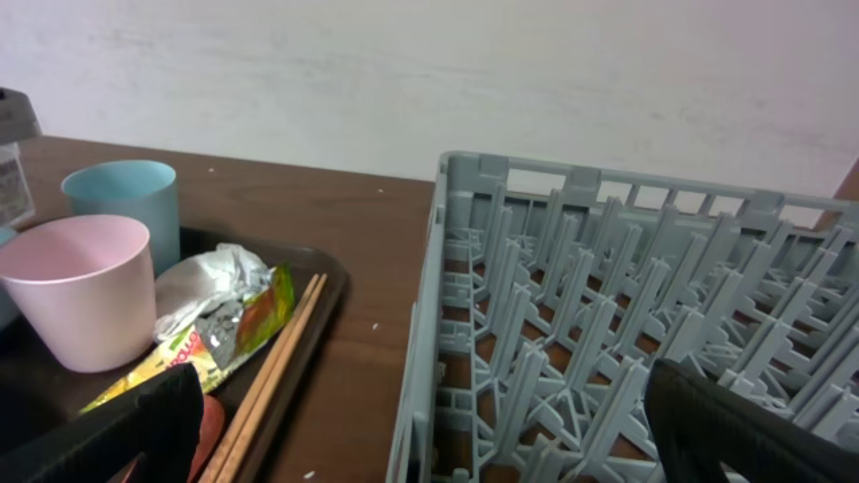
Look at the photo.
Prompt: from the fingertips, is the pinkish-white plastic cup at 75,263 under 17 inches away
Response: yes

